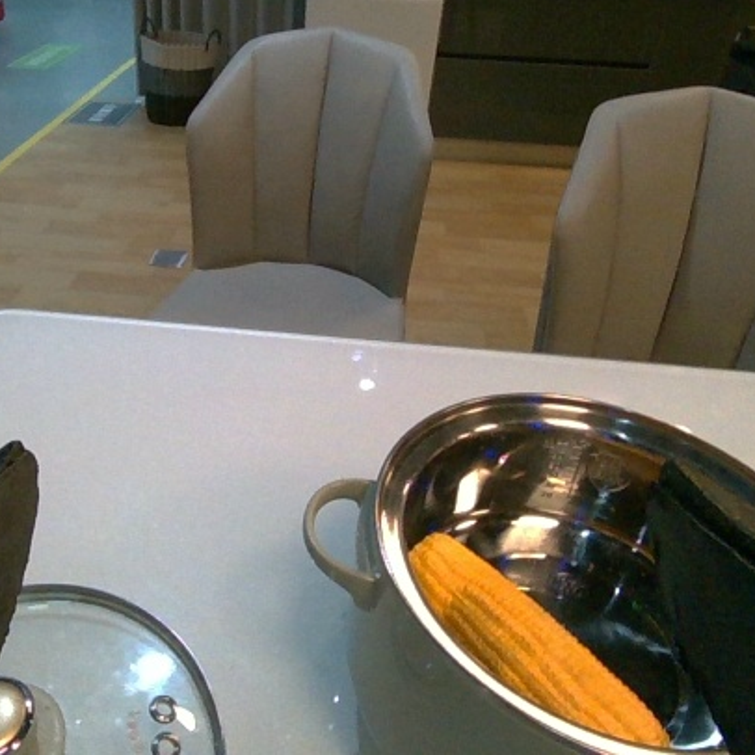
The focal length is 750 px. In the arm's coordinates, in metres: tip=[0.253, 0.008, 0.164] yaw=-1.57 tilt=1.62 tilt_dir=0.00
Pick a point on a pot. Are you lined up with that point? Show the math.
Pot: pixel (423, 681)
Where the gripper would land if lowered vertically: below the image
Gap right in the image ≈ 0.070 m
Gap up in the image ≈ 0.146 m
Image right, in the arm's axes = (cos(yaw), sin(yaw)) = (cos(-1.57), sin(-1.57)) = (0.001, -1.000)
Image up, in the arm's axes = (-sin(yaw), cos(yaw)) = (1.000, 0.001)
Move = gap right * image right + gap up * image up = 0.070 * (0.001, -1.000) + 0.146 * (1.000, 0.001) = (0.146, -0.070) m
New position = tip + move = (0.253, 0.008) + (0.146, -0.070) = (0.399, -0.062) m
Distance to move = sqrt(0.146^2 + (-0.070)^2) = 0.162 m
Lined up (within 0.02 m)? 0.162 >= 0.02, so no
